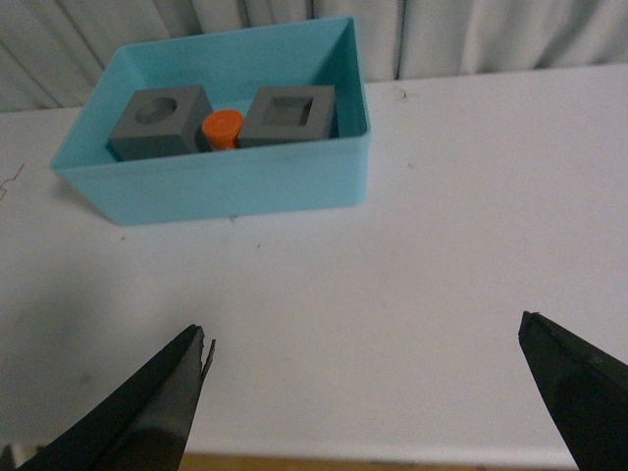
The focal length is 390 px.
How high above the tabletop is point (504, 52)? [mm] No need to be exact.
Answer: 30
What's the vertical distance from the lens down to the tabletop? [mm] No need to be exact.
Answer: 343
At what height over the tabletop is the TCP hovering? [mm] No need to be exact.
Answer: 248
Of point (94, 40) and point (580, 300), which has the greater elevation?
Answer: point (94, 40)
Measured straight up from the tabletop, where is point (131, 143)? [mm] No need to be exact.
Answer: 78
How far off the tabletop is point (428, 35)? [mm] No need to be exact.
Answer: 68
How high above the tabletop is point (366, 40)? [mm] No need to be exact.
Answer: 65
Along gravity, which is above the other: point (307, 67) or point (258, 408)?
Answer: point (307, 67)
